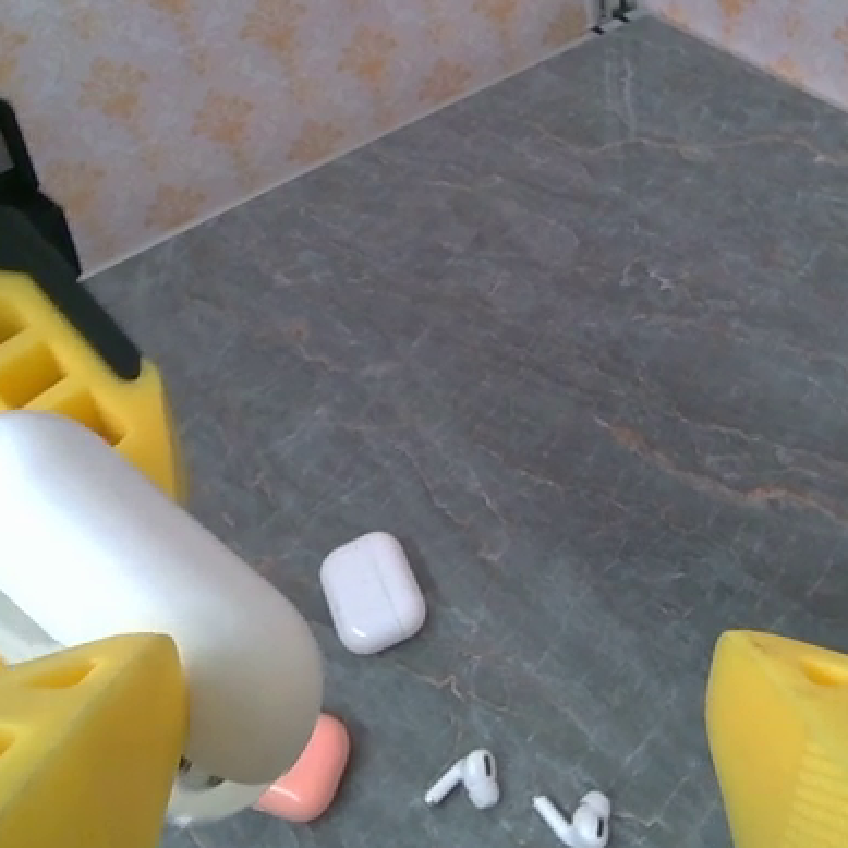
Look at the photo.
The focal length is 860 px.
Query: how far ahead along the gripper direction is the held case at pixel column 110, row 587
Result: 0.4 inches.
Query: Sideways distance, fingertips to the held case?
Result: Left by 1.6 inches.
